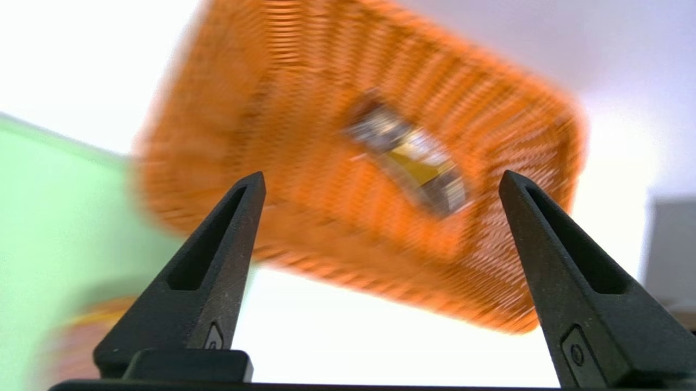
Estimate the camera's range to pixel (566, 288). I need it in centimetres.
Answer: 7.9 centimetres.
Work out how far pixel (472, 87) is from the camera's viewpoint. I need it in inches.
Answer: 11.4 inches.
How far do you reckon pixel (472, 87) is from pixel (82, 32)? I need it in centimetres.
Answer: 32.1 centimetres.
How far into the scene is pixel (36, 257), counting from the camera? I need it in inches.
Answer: 10.0 inches.
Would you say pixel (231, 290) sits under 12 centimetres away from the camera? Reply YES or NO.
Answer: YES.
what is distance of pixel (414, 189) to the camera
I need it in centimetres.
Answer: 32.2 centimetres.
